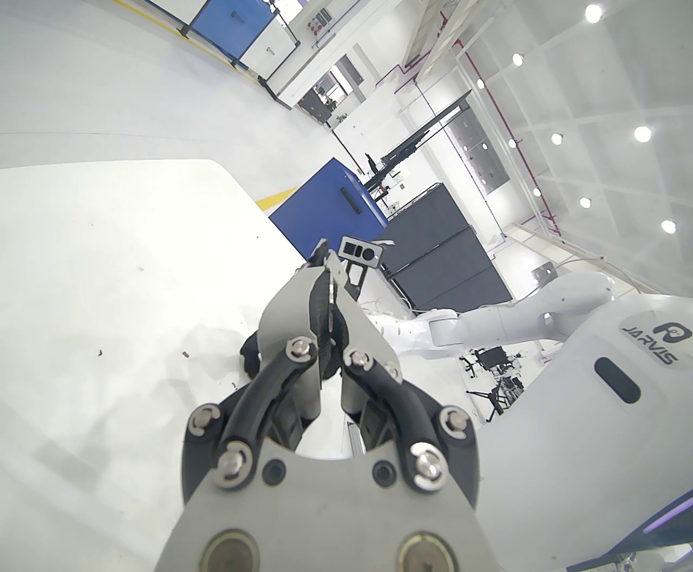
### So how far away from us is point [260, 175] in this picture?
257 cm.

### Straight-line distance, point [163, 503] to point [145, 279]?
26 cm.

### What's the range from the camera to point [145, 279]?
35 cm.

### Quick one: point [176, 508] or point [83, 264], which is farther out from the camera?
Point [83, 264].

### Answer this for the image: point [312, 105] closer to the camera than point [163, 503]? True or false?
False.

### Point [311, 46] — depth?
451 cm.

